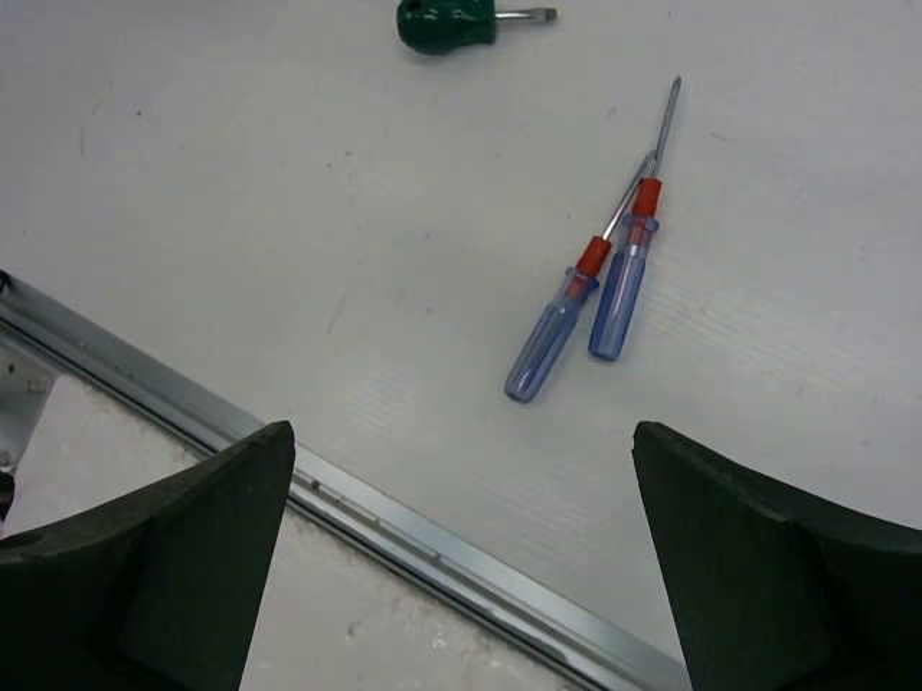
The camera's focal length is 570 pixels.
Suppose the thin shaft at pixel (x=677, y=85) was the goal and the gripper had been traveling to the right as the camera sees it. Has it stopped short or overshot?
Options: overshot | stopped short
stopped short
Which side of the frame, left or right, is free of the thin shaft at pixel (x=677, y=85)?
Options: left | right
left
